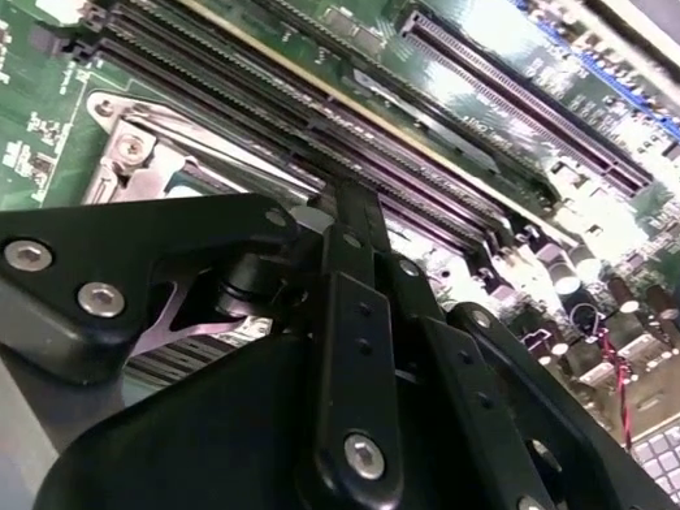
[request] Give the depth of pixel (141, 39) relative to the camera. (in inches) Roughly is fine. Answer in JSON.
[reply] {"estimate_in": 5}
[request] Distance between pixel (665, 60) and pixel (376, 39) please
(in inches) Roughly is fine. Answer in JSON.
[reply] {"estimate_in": 3}
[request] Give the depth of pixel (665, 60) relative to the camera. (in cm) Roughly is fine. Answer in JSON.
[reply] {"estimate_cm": 7}
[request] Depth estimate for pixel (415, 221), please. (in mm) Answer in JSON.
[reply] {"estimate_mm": 171}
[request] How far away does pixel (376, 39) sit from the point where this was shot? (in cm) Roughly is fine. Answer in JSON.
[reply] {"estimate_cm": 14}
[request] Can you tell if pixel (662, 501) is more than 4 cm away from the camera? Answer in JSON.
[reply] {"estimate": true}
